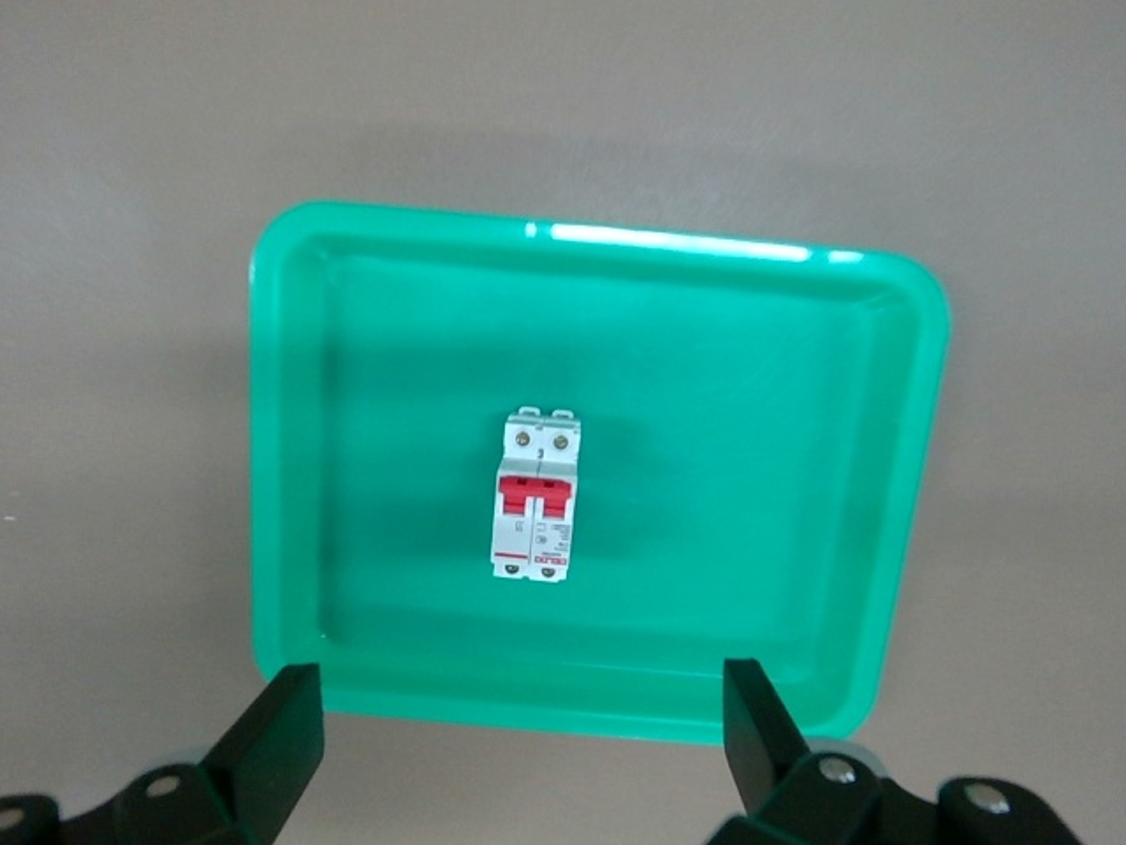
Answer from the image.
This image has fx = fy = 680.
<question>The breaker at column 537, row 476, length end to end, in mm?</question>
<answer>Approximately 75 mm</answer>
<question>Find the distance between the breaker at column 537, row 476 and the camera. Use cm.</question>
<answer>Approximately 29.7 cm</answer>
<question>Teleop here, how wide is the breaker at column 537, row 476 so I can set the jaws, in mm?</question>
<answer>Approximately 33 mm</answer>
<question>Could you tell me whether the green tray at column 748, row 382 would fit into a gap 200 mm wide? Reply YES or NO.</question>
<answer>NO</answer>
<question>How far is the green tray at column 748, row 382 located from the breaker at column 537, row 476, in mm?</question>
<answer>Approximately 126 mm</answer>
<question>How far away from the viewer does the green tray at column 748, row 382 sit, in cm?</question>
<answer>Approximately 34.9 cm</answer>
